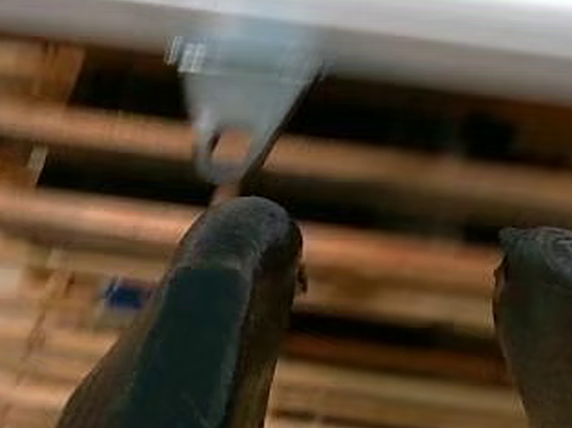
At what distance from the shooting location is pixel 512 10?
17.3cm

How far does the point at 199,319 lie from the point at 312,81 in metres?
0.14

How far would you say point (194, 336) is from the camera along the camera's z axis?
0.07 meters

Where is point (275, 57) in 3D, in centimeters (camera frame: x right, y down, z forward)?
(-0.3, -4.2, 19.6)

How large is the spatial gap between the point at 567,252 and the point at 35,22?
0.17m

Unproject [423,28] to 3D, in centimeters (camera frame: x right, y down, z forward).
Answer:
(3.5, -4.7, 18.0)

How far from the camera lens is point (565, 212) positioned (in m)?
0.18

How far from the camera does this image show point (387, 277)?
17.3cm

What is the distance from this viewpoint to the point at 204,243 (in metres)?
0.08

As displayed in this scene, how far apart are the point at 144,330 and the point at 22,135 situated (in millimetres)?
142

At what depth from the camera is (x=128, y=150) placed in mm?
193

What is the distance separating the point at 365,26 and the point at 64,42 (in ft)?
0.28

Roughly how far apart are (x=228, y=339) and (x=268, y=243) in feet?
0.07

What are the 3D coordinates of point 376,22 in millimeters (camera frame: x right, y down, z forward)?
(23, -48, 181)

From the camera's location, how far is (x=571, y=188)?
181 mm

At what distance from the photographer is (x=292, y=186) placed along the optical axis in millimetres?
190

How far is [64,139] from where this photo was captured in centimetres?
19.5

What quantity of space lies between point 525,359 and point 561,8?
0.11 metres
